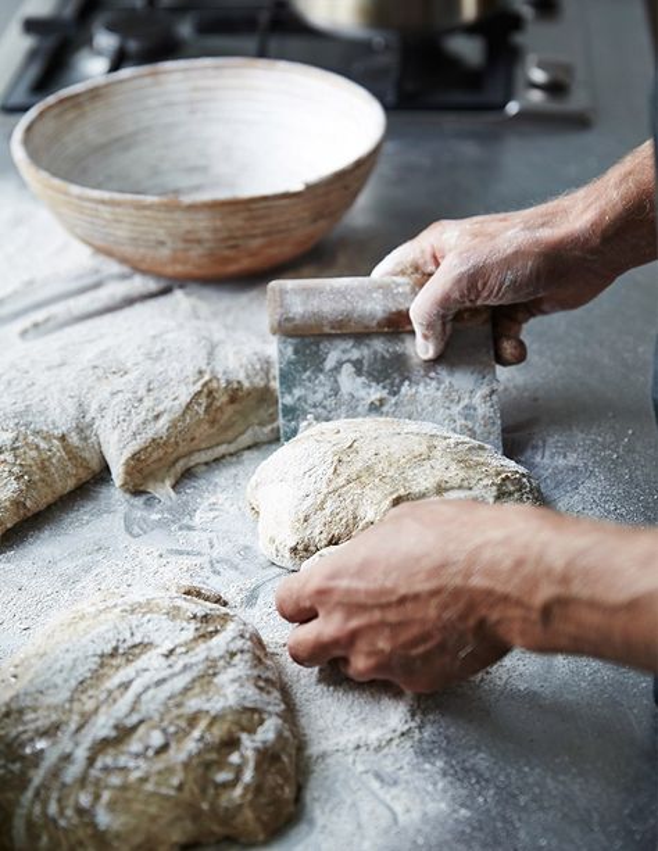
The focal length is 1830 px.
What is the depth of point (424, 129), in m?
1.666
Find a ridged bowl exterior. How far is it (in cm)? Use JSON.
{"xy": [170, 208], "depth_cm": 132.2}
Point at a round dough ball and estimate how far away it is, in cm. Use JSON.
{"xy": [369, 482], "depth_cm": 114.0}
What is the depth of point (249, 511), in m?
1.199
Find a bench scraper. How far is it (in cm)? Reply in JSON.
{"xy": [376, 358], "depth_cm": 124.6}
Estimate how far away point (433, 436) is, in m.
1.173
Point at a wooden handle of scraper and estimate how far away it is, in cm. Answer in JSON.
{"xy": [346, 306], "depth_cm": 123.9}
